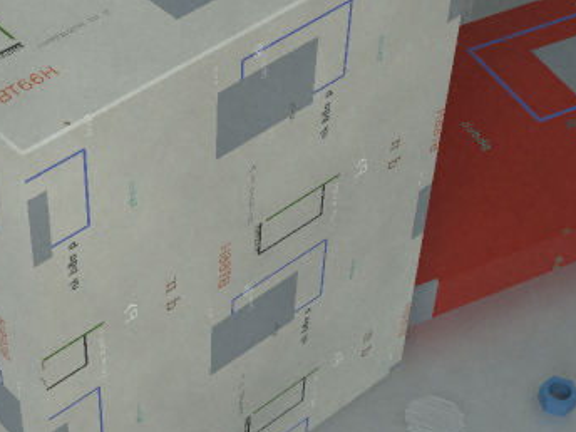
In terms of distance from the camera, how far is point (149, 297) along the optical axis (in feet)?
1.38

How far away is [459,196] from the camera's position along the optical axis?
0.61 metres

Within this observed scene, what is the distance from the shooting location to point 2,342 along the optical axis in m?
0.42

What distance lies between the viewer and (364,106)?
448mm

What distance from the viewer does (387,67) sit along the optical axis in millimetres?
445

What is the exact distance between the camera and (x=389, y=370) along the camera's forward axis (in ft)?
1.87
